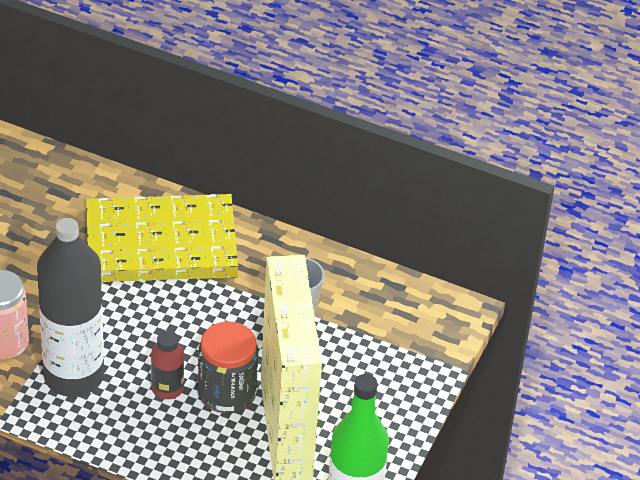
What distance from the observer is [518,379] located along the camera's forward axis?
3.721 meters

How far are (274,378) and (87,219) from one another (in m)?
0.539

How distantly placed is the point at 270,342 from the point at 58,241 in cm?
32.2

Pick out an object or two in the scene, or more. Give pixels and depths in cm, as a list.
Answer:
- bottle [167,366]: 319.1 cm
- book [163,237]: 343.4 cm

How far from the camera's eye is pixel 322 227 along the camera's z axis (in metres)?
3.669

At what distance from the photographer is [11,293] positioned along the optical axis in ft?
10.518

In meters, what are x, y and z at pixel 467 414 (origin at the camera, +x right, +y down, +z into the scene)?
(0.252, 0.298, 3.829)

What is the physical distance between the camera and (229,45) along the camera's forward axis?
205.20 inches

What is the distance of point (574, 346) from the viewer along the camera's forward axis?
4620 millimetres

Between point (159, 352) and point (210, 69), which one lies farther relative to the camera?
point (210, 69)

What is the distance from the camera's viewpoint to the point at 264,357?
3.193 m

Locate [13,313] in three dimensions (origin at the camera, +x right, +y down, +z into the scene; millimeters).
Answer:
(-440, 105, 3212)

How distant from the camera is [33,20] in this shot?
3634mm

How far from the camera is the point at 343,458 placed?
9.700ft

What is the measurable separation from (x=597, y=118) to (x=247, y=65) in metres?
0.812

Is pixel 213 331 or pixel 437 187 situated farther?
pixel 437 187

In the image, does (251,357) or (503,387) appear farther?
(503,387)

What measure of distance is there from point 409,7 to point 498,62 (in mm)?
275
